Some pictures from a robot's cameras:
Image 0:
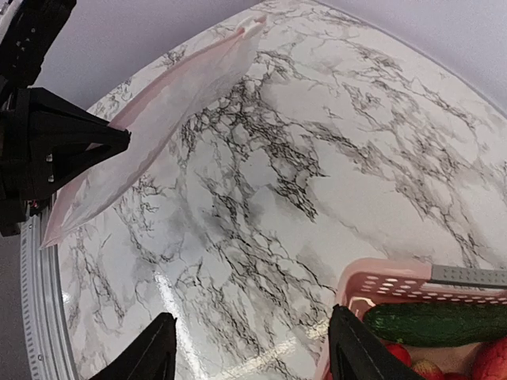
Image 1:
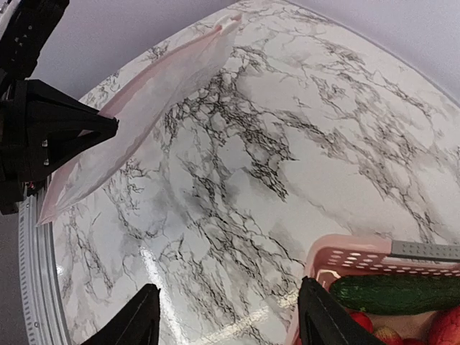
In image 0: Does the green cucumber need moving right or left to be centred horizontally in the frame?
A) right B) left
B
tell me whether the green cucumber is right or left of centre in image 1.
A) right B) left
A
